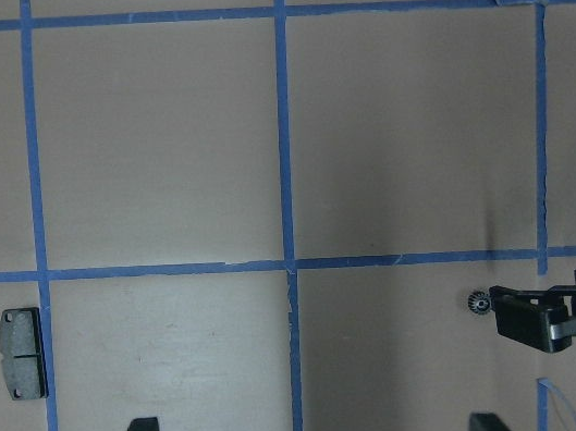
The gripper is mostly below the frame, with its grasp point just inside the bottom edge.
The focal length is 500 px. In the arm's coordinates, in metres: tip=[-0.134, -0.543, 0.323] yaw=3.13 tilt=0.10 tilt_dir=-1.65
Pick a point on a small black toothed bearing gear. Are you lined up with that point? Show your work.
Small black toothed bearing gear: at (478, 299)
Spot straight below the gripper: (285, 299)
Gap right in the image ≈ 0.185 m
Gap up in the image ≈ -0.004 m
Image right, in the arm's axes = (cos(yaw), sin(yaw)) = (cos(3.13), sin(3.13)) = (-1.000, 0.012)
Image up, in the arm's axes = (-sin(yaw), cos(yaw)) = (-0.012, -1.000)
Move = gap right * image right + gap up * image up = 0.185 * (-1.000, 0.012) + (-0.004) * (-0.012, -1.000) = (-0.185, 0.006) m
Goal = tip + move = (-0.134, -0.543) + (-0.185, 0.006) = (-0.319, -0.537) m
Distance to move = sqrt((-0.185)^2 + 0.006^2) = 0.185 m
Lined up (within 0.02 m)? 0.185 >= 0.02, so no
